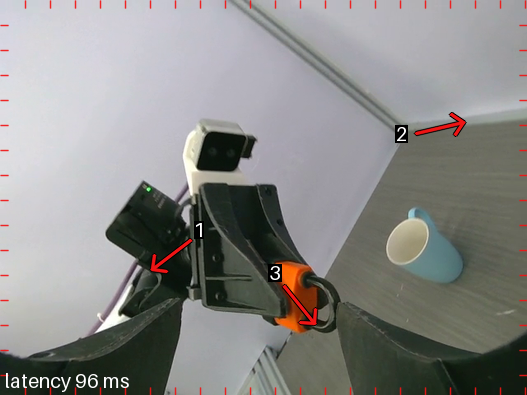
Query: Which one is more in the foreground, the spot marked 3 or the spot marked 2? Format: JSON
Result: {"estimate": "spot marked 3"}
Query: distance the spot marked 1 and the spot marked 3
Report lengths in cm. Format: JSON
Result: {"estimate_cm": 21.8}
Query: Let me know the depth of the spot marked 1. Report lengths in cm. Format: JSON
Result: {"estimate_cm": 34.6}
